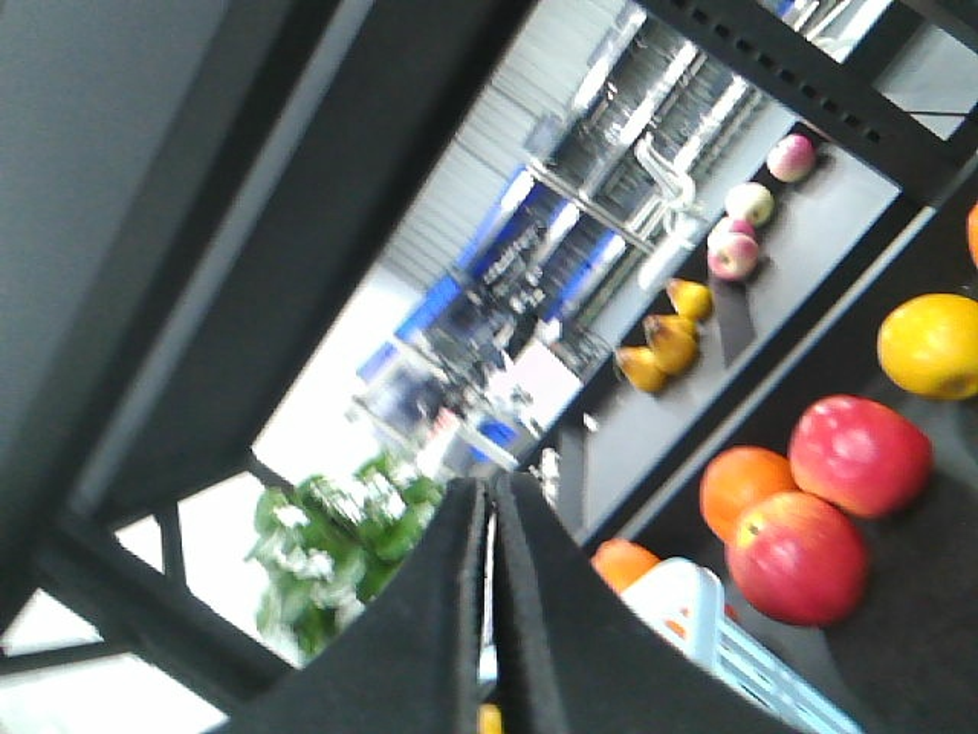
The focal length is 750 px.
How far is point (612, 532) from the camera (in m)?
0.968
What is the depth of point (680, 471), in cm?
91.9
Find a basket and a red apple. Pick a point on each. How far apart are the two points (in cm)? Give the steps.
Basket: at (674, 615), depth ≈ 49.0 cm
Red apple: at (858, 454), depth ≈ 53.5 cm
Difference in the image plane ≈ 17.0 cm
Depth difference = 53.5 - 49.0 = 4.5 cm
Straight-line distance = sqrt(difference in the image plane^2 + depth difference^2) = sqrt(17.0^2 + 4.5^2) = 17.6 cm
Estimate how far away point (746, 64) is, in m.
0.685
